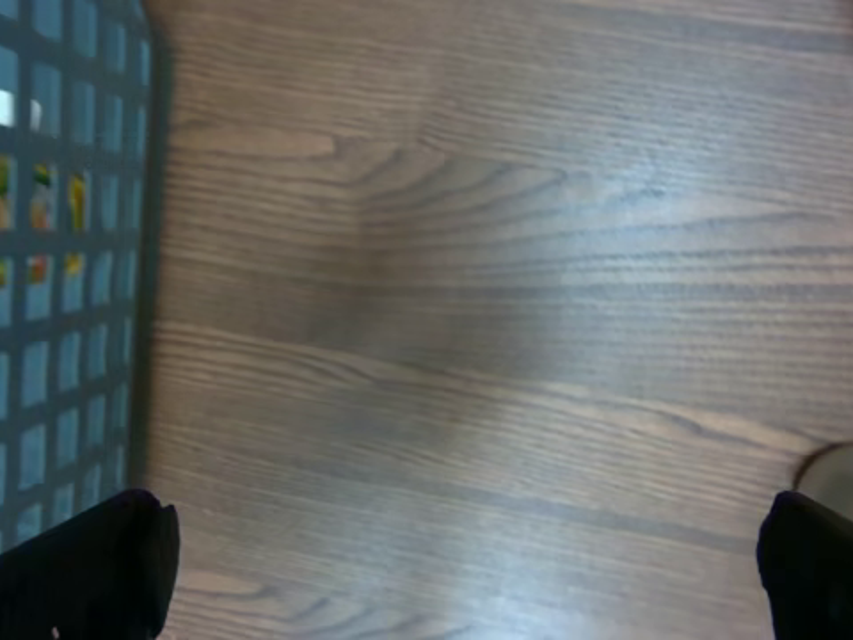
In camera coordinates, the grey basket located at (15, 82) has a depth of 8.1 inches.
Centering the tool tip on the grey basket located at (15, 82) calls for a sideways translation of 6.1 inches left.
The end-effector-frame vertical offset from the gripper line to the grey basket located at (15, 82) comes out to 2.3 inches up.
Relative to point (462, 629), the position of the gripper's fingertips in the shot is higher.
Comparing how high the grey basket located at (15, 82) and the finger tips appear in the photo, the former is higher.
